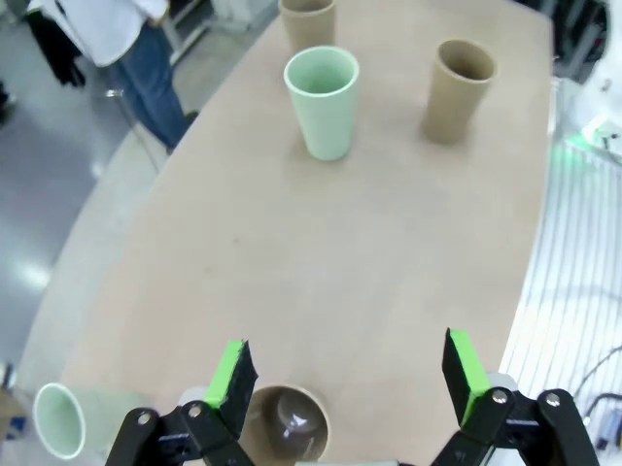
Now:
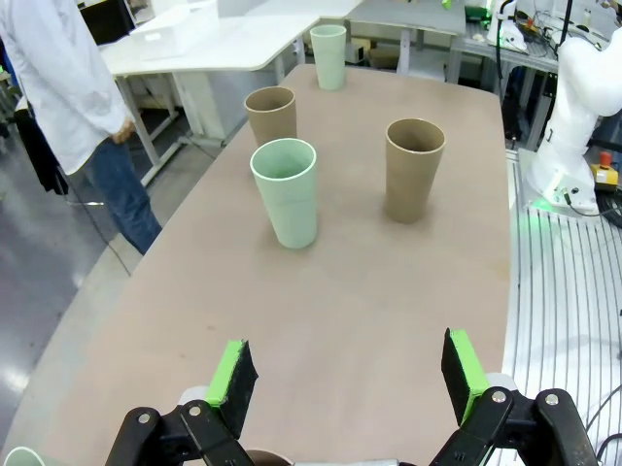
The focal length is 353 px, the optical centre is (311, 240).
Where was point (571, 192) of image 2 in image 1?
[611, 137]
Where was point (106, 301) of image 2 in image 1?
[127, 190]
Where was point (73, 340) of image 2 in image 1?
[94, 232]
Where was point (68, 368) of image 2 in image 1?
[90, 260]
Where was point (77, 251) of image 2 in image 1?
[97, 142]
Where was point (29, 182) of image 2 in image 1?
[46, 76]
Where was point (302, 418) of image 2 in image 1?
[324, 336]
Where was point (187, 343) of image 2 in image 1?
[214, 254]
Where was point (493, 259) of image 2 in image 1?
[525, 196]
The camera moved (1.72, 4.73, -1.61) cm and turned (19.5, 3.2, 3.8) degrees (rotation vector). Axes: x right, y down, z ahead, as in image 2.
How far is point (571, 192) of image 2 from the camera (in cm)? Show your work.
In image 1: (611, 137)
Lens distortion: too large to triangulate
Estimated depth ≈ 72.5 cm
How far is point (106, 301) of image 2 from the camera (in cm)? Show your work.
In image 1: (127, 190)
Lens distortion: too large to triangulate
Estimated depth ≈ 155.8 cm
